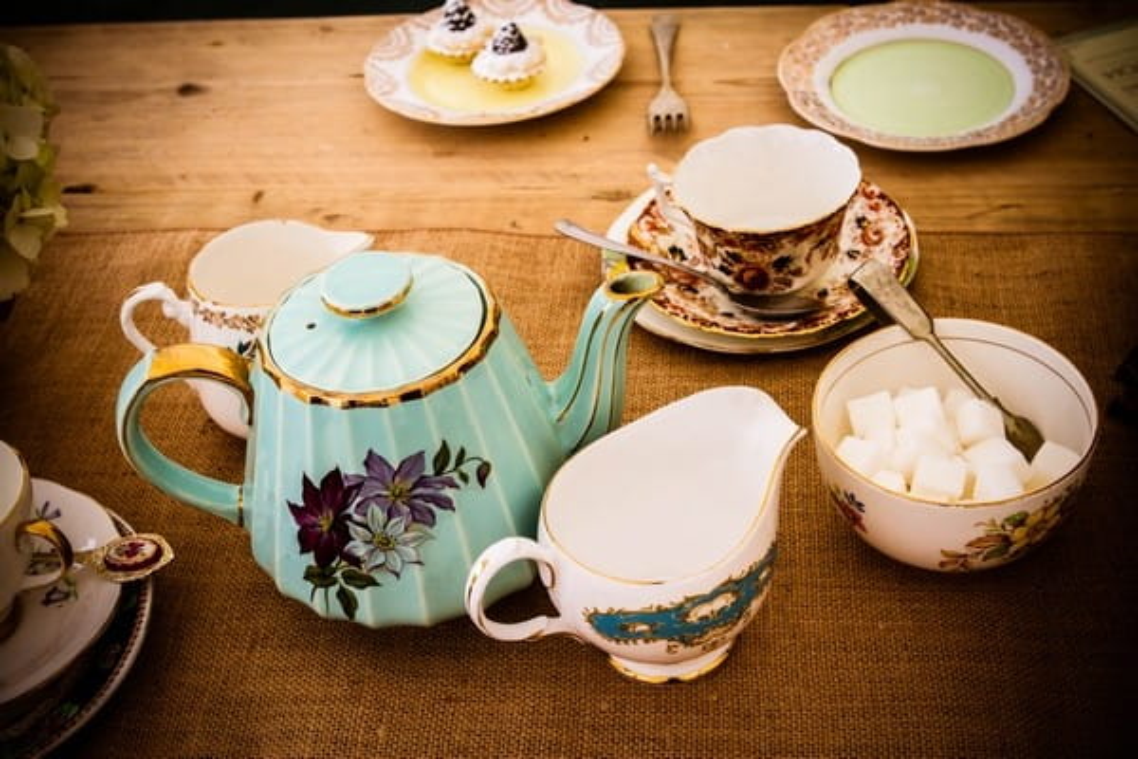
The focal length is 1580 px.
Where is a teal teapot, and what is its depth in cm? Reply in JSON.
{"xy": [393, 429], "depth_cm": 60.3}
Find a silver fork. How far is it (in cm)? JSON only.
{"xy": [666, 95], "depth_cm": 95.4}
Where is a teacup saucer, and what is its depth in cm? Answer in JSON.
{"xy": [750, 333], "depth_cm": 76.0}
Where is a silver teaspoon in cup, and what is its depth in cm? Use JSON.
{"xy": [736, 298], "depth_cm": 78.9}
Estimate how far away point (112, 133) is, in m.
1.003
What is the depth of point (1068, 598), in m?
0.657
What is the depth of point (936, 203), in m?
0.858
